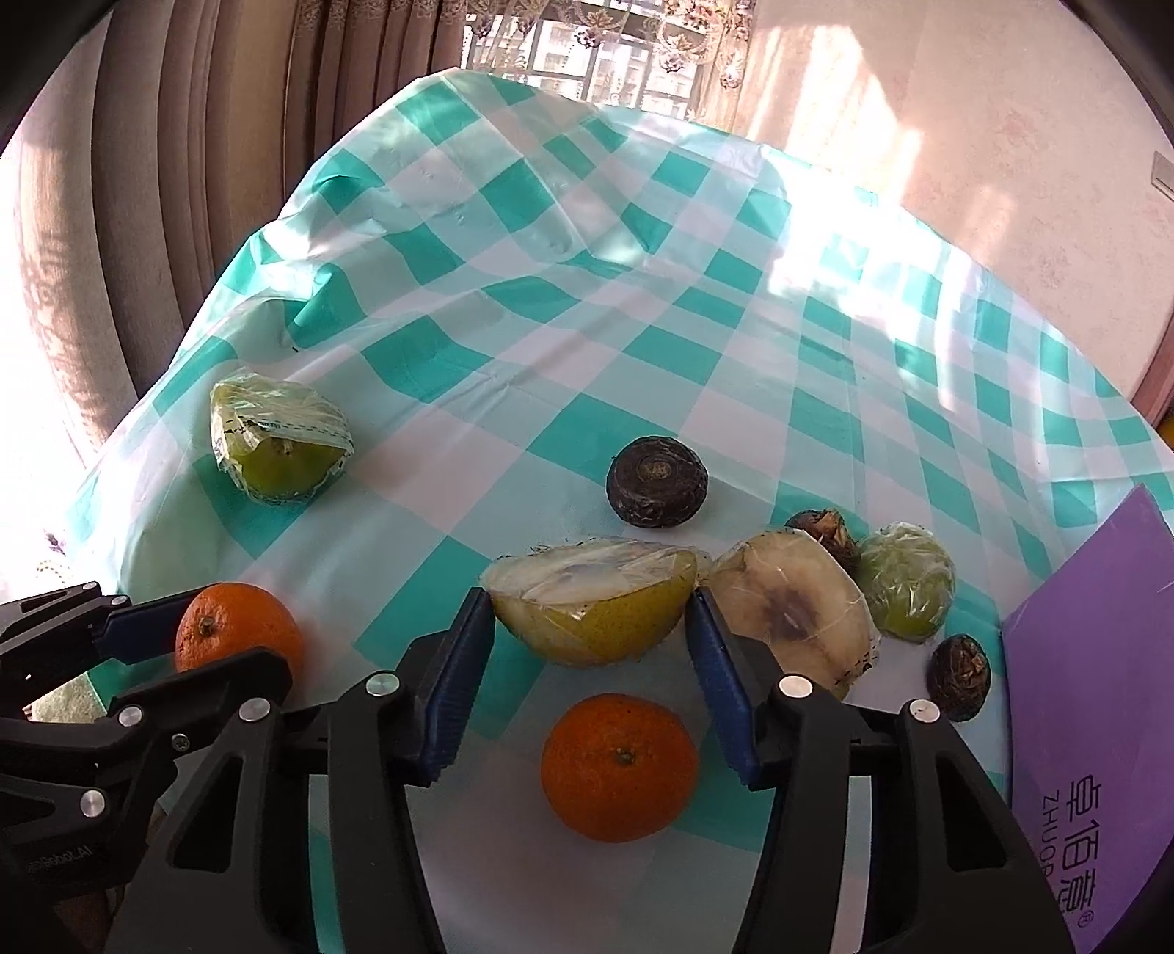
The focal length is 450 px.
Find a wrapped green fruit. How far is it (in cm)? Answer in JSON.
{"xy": [907, 591], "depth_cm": 14.8}
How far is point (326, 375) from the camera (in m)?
0.194
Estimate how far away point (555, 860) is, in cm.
9.3
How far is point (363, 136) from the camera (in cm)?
24.2
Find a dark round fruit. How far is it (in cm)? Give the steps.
Position in the image: (657, 481)
Edges: (605, 482), (708, 482)
Apparent size = 708 - 605 = 103 px
Actual size ≈ 4.0 cm
Depth = focal length × actual size / apparent size = 450 × 4.0 / 103 = 17.5 cm
